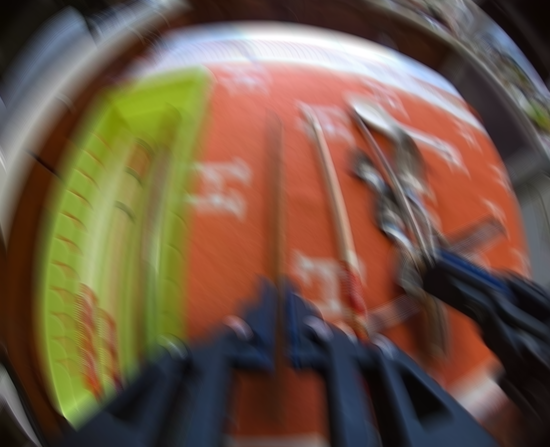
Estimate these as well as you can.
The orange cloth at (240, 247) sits 14 centimetres from the camera.
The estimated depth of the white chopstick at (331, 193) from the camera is 15 centimetres.
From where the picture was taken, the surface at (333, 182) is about 15 centimetres away.
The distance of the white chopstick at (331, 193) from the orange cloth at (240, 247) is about 8 centimetres.
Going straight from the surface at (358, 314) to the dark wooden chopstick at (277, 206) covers 9 centimetres.
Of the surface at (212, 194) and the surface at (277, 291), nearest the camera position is the surface at (277, 291).
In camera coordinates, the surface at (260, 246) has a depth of 14 centimetres.
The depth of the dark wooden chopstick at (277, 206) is 15 centimetres.
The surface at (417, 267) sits 13 centimetres from the camera.
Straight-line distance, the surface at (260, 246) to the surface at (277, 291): 3 centimetres.
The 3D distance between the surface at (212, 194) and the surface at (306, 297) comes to 10 centimetres.
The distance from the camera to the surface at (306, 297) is 13 centimetres.
